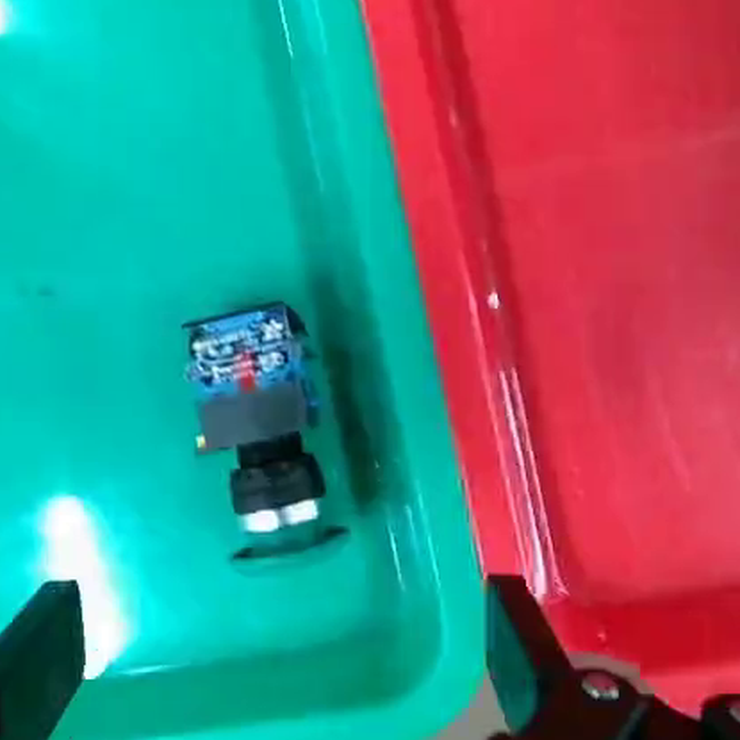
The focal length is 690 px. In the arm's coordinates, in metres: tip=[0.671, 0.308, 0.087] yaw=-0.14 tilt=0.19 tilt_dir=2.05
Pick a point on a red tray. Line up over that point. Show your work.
Red tray: pixel (641, 100)
Going straight down, the gripper lands at: (330, 510)
Error right in the picture ≈ 0.105 m
Error up in the picture ≈ 0.136 m
Picture right, in the arm's axes = (cos(yaw), sin(yaw)) = (cos(-0.14), sin(-0.14)) = (0.990, -0.140)
Picture up, in the arm's axes = (-sin(yaw), cos(yaw)) = (0.140, 0.990)
Move = error right · picture right + error up · picture up = 0.105 · (0.990, -0.140) + 0.136 · (0.140, 0.990) = (0.123, 0.120) m
New position = tip + move = (0.671, 0.308) + (0.123, 0.120) = (0.794, 0.428) m
Distance to move = √(0.123² + 0.120²) = 0.172 m
Lined up before moving (within 0.02 m)? 0.172 ≥ 0.02, so no
